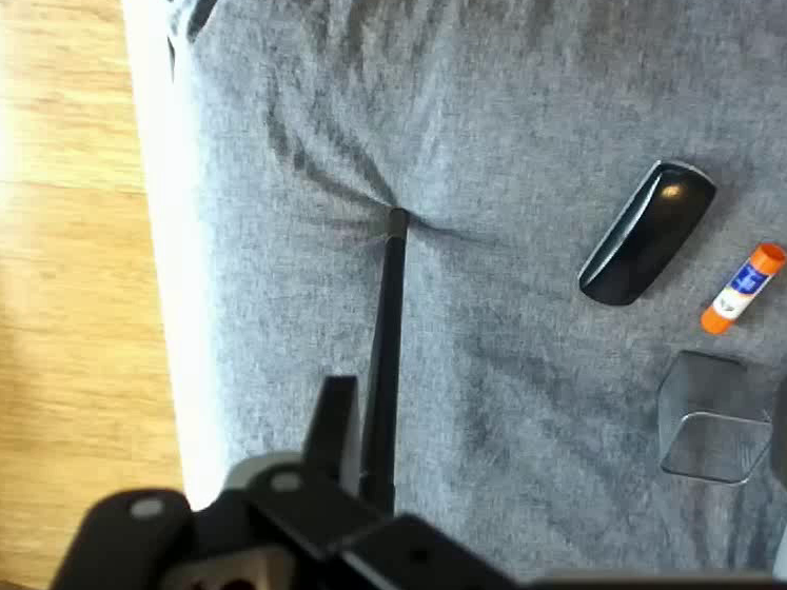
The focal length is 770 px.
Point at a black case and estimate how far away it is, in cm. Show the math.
Location: (649, 233)
Edges: (601, 302), (695, 168)
Span in pixels = √((695 − 601)² + (302 − 168)²) = 164 px
Real span ≈ 15.5 cm
Depth = focal length × real span / span in pixels = 770 × 15.5 / 164 = 72.8 cm
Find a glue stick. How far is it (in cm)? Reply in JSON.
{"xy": [744, 287], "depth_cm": 74.3}
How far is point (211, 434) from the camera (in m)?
0.922
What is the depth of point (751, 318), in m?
0.791
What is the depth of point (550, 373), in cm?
84.5
